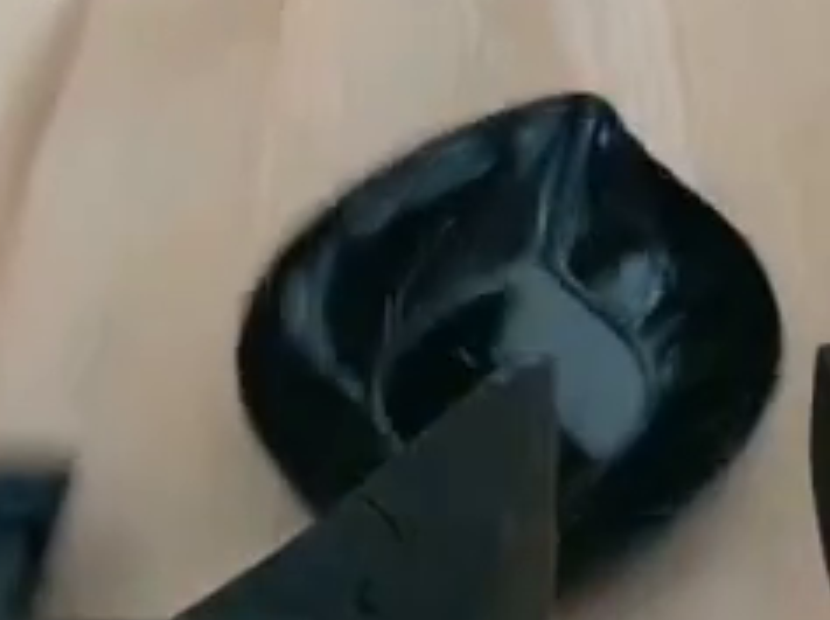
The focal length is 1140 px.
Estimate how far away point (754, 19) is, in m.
0.280
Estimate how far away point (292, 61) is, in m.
0.263
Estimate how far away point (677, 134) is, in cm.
25.4
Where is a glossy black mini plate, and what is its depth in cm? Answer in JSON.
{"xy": [516, 250], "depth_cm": 19.1}
